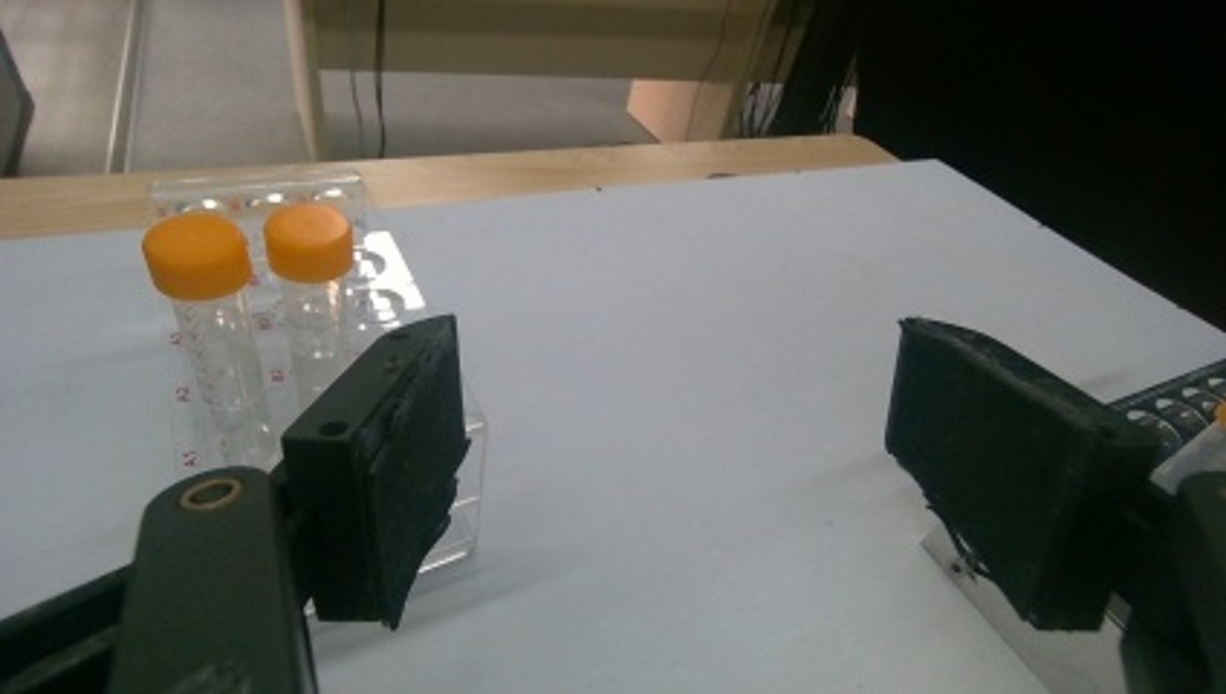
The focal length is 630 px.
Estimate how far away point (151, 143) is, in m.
1.638
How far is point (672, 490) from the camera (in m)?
0.270
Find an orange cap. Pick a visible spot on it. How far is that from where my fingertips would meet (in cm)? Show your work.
Where the fingertips would meet: pixel (665, 388), depth: about 11.4 cm
Orange cap: pixel (192, 247), depth: about 14.2 cm
Forward = object depth - fingertip depth = 14.2 - 11.4 = 2.8 cm
Right of the fingertips: about -10.5 cm
Down from the fingertips: about -3.0 cm
Straight-line distance = sqrt(forward^2 + right^2 + down^2) = sqrt(2.8^2 + (-10.5)^2 + (-3.0)^2) = 11.3 cm
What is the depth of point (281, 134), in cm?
179.6
